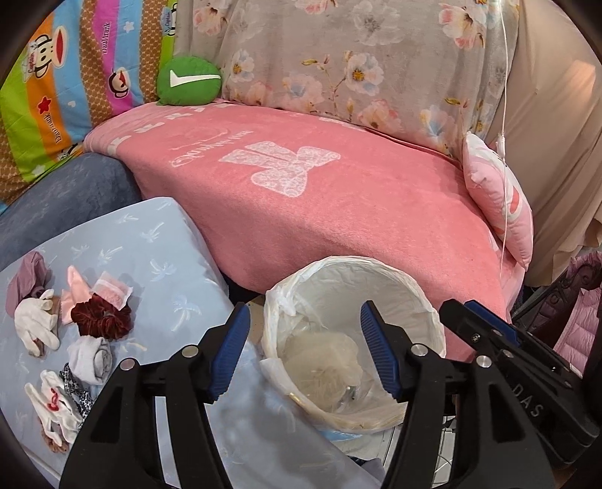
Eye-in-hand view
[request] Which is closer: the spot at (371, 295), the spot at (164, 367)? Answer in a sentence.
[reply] The spot at (164, 367) is nearer the lens.
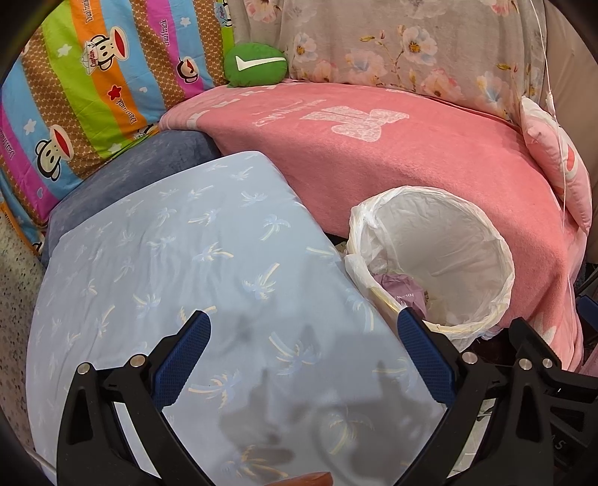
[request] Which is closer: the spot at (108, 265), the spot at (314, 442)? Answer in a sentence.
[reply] The spot at (314, 442) is nearer the lens.
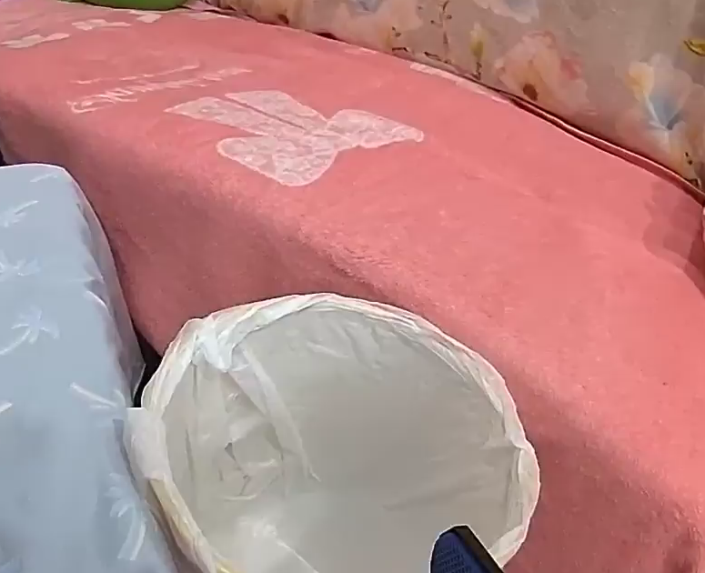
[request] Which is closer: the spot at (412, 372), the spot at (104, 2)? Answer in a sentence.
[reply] The spot at (412, 372) is nearer the lens.
